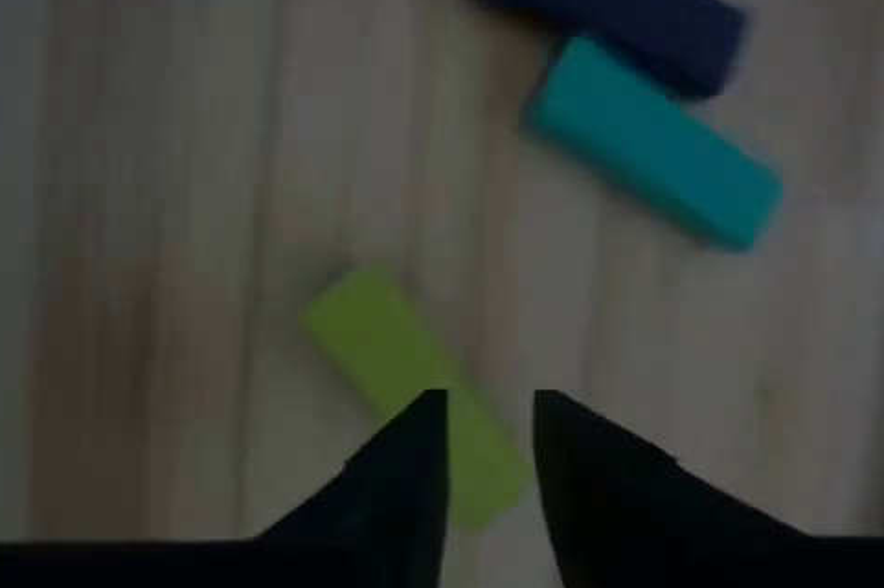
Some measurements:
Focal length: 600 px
Which way is the yellow-green block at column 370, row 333, left or right of the gripper jaws?
Answer:
left
Still short of the yellow-green block after the jaws advance 0.08 m straight ahead? (yes/no)
Answer:
no
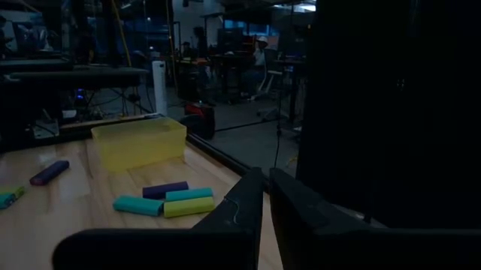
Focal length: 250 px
Which way is the purple block at column 154, row 192, left or right of the gripper jaws?
Answer:
left
Still short of the purple block at column 154, row 192 after the jaws advance 0.45 m straight ahead? (yes/no)
Answer:
no
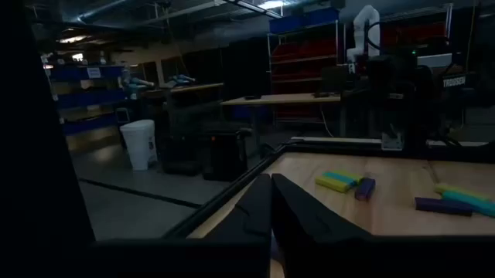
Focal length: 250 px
Which way is the purple block at column 442, row 205, left or right of the gripper jaws?
Answer:
right
Still short of the purple block at column 442, row 205 after the jaws advance 0.6 m straight ahead? (yes/no)
Answer:
no
